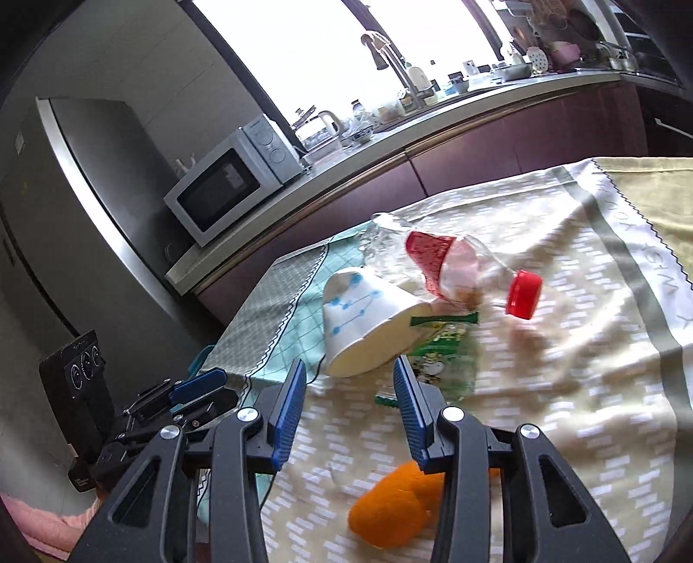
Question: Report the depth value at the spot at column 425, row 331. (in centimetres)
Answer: 19.4 cm

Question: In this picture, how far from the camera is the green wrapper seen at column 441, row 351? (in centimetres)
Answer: 15.2 cm

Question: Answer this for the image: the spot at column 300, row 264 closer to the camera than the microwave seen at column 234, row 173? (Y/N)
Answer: Y

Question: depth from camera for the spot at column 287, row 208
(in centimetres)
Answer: 62.6 cm

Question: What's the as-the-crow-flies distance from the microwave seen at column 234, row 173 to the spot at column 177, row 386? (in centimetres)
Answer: 74.2 cm

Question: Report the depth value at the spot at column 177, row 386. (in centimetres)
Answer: 19.5 cm

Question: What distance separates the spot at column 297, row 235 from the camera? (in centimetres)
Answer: 66.8 cm

